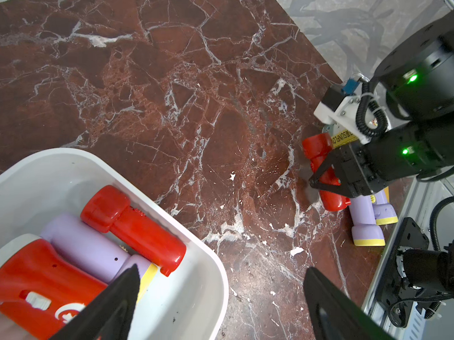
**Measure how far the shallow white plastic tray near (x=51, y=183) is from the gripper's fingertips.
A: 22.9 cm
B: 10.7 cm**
A

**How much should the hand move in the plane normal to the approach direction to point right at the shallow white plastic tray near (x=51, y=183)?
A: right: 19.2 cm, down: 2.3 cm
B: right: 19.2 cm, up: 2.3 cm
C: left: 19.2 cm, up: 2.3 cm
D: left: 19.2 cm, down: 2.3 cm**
D

